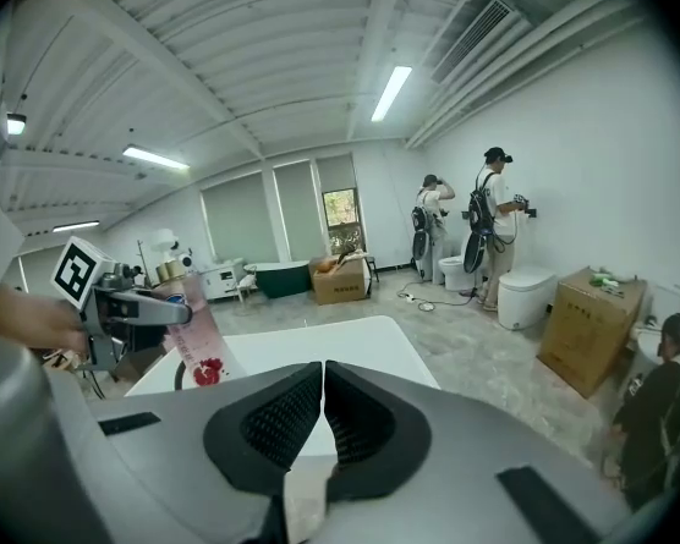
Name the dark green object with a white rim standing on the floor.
A bathtub
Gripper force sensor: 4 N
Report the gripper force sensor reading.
The gripper force sensor reads 4 N.
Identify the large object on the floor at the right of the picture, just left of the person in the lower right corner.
A cardboard box
Which is nearer in depth, the bathtub near 283,280 or the spot near 198,345?
Should be the spot near 198,345.
Is the spot at pixel 344,209 or is the spot at pixel 476,384 the farther one from the camera?
That would be the spot at pixel 344,209.
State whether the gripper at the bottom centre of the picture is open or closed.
Closed
